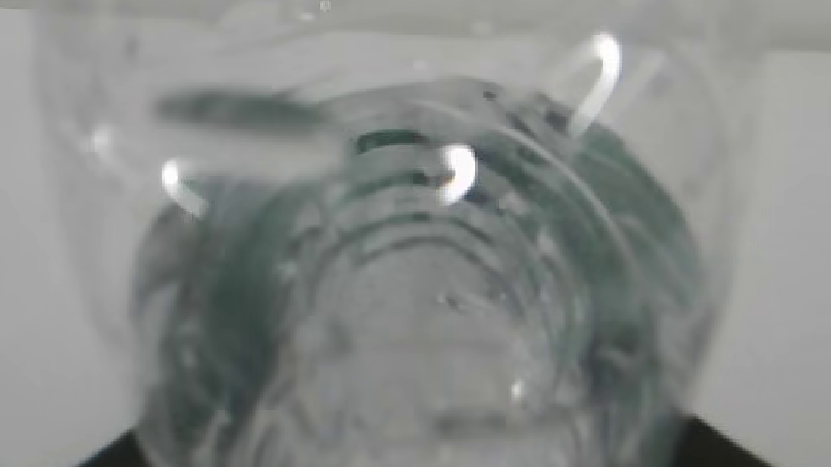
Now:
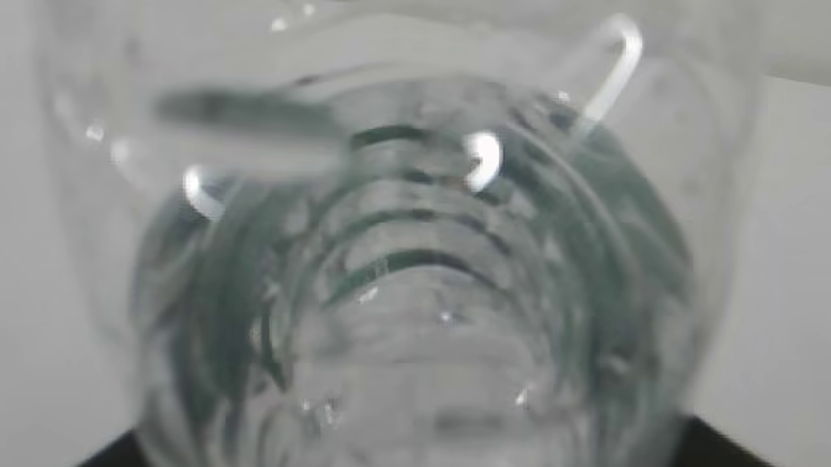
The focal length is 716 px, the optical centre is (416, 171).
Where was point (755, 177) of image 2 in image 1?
[807, 177]
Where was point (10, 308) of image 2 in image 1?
out of view
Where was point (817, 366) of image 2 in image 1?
out of view
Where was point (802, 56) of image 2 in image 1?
out of view
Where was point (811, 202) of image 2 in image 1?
out of view
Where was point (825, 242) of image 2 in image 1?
out of view
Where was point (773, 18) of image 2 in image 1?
out of view
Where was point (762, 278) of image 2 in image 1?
out of view
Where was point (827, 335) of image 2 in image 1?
out of view
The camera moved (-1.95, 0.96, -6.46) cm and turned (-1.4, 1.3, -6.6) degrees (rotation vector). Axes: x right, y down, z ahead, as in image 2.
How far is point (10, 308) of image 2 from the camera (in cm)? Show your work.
Match in image 1: out of view, so can't triangulate
Depth ≈ 24.9 cm
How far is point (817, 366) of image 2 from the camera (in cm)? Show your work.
Match in image 1: out of view, so can't triangulate
Depth ≈ 25.7 cm
